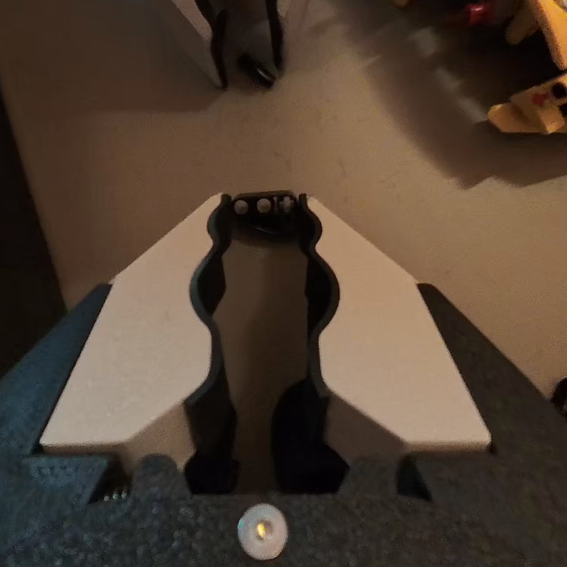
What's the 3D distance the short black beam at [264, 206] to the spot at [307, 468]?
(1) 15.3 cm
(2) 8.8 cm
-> 2
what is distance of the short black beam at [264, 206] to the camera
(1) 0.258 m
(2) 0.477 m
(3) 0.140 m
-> 3
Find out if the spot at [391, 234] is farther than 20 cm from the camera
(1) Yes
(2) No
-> 2
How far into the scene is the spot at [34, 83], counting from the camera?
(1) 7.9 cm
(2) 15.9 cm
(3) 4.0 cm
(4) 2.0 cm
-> 2
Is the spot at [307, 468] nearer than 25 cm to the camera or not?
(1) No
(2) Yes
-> 2
